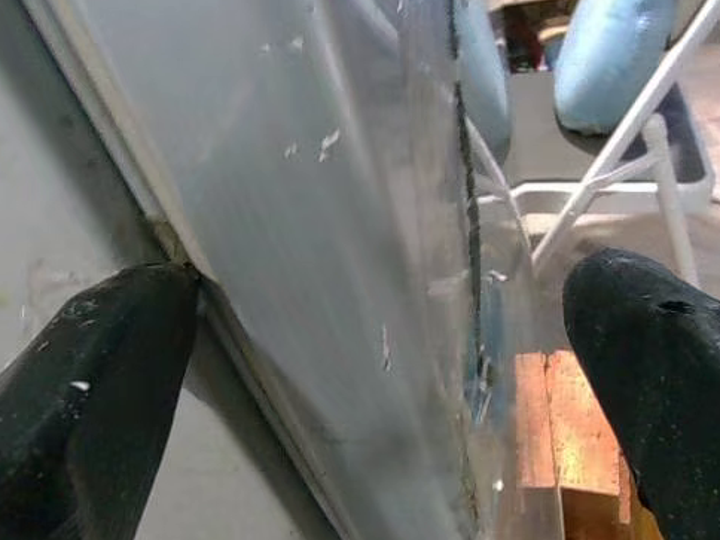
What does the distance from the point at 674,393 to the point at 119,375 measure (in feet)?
0.219

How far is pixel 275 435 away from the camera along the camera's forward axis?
0.401 ft

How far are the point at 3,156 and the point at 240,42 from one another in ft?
0.137

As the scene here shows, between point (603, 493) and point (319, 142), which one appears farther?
point (603, 493)

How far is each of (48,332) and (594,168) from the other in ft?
2.438

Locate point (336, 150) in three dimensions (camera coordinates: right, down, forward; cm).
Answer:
(-0.3, -1.7, 8.6)

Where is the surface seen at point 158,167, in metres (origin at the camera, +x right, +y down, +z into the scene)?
(-0.028, -0.014, 0.084)

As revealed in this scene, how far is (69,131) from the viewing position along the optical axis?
0.082 metres

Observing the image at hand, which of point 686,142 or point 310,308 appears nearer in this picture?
point 310,308

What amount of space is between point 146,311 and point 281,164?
27 mm

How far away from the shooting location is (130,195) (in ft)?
0.292

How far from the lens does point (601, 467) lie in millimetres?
706

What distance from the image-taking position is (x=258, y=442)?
12.1 cm

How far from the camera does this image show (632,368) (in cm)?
8.3

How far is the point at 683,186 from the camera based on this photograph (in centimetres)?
73.6

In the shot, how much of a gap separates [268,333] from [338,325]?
12 mm

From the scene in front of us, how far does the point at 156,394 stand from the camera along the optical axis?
3.27 inches

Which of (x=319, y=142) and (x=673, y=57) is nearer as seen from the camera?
(x=319, y=142)

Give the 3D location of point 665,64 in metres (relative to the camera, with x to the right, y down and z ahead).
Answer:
(0.321, -0.216, 0.630)

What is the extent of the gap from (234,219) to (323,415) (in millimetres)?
49

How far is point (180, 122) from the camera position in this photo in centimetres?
8.0
